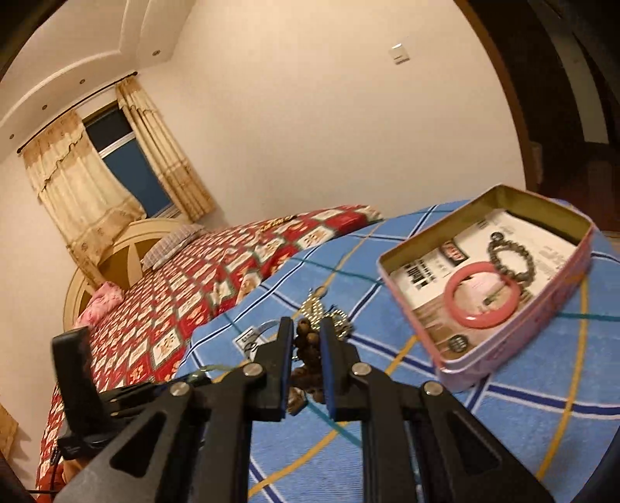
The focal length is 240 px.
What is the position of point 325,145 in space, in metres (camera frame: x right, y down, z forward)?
(0.152, -0.798, 1.454)

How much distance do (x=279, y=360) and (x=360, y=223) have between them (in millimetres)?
515

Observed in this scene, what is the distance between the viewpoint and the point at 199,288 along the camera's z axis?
2.001ft

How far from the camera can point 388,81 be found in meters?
0.90

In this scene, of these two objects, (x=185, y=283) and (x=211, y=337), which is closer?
(x=211, y=337)

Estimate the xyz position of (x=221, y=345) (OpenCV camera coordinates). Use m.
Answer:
(-0.116, 0.116, 0.312)

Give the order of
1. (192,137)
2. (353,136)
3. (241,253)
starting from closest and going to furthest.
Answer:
(241,253)
(353,136)
(192,137)

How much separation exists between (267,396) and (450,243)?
26.2 centimetres

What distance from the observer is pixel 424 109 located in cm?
89.3

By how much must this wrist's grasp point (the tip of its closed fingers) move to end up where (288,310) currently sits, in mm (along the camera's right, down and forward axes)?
(-21, 28, 201)

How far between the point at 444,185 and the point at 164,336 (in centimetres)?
141.7

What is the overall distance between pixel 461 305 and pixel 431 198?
1274 millimetres

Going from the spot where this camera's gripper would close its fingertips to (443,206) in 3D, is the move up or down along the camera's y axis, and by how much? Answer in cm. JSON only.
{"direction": "up", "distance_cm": 12.8}

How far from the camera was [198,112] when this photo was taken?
1.96 meters

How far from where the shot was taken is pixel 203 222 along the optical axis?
2277mm

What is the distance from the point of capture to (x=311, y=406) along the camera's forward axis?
18.4cm

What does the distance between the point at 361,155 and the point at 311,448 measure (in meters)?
1.49

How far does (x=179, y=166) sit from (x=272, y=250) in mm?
2007

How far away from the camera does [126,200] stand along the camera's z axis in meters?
1.74

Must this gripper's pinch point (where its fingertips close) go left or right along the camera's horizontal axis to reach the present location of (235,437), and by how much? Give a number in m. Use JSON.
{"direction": "left", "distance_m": 0.019}

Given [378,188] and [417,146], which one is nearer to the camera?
[417,146]

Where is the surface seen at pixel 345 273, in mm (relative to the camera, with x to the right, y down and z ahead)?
(59, 13, 325)

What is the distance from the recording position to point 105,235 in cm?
157.5

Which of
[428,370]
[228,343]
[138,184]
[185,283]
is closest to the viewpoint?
[428,370]

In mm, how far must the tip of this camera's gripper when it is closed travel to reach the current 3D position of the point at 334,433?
103

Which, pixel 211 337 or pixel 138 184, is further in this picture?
pixel 138 184

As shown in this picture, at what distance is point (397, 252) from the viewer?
0.24m
